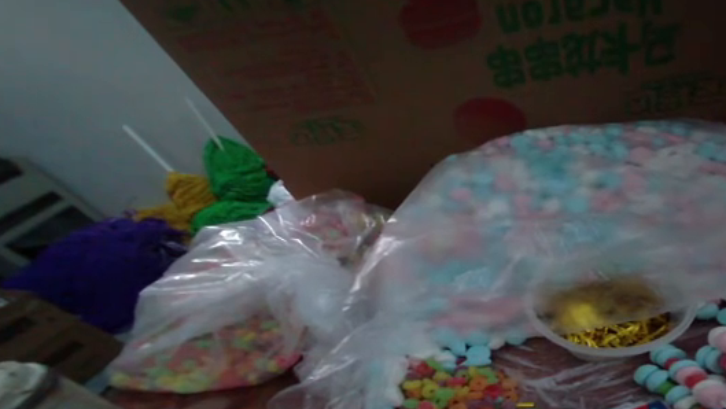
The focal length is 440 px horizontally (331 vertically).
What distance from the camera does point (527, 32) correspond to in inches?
22.00

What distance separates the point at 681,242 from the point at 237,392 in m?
0.542

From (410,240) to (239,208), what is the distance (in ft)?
5.475

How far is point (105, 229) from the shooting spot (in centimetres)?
226.1

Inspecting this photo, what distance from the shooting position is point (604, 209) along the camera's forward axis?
46.6 centimetres

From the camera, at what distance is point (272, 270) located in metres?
0.503

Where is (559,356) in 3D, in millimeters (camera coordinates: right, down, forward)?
(184, 195, 385)

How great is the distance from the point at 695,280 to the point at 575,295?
0.142 m

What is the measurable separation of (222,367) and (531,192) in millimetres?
437

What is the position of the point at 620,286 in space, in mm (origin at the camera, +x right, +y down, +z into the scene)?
(242, 96, 377)

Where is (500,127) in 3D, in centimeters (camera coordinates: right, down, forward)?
(18.5, -14.6, 63.9)

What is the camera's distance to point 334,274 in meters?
0.529

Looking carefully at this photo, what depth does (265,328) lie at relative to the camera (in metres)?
0.569

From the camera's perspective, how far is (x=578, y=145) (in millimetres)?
524

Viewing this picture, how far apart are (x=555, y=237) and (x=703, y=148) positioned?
0.229m

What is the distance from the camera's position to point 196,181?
7.313 ft

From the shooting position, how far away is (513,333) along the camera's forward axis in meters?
0.429
